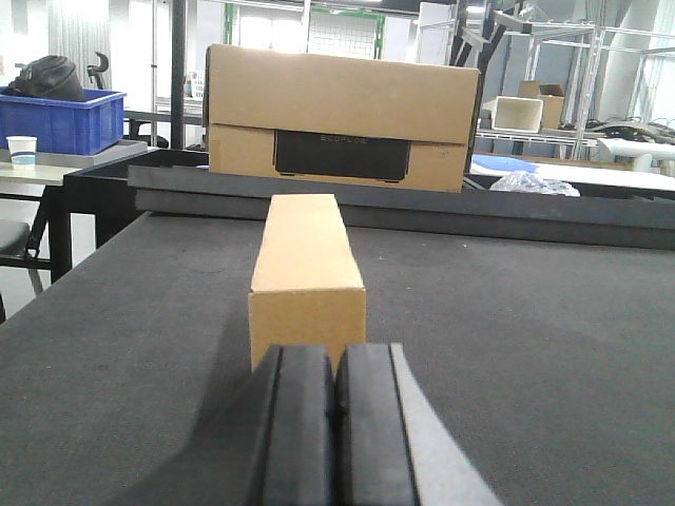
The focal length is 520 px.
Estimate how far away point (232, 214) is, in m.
0.94
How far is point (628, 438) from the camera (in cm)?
40.5
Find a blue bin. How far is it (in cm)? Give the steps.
Pixel: (58, 117)
Opposite edges: (61, 152), (62, 100)
Apparent size = √((62 − 61)² + (152 − 100)²) = 52 px
Real size ≈ 15.5 cm
Depth = focal length × real size / apparent size = 520 × 15.5 / 52 = 155.0 cm
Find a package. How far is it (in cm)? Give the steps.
Pixel: (308, 265)
Opposite edges: (251, 282), (363, 282)
Apparent size = 363 − 251 = 112 px
Real size ≈ 5.4 cm
Depth = focal length × real size / apparent size = 520 × 5.4 / 112 = 25.1 cm
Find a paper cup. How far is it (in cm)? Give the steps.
Pixel: (21, 151)
Opposite edges: (22, 136), (22, 168)
Apparent size = 168 − 136 = 32 px
Real size ≈ 8.7 cm
Depth = focal length × real size / apparent size = 520 × 8.7 / 32 = 141.4 cm
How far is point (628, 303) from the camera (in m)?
0.70
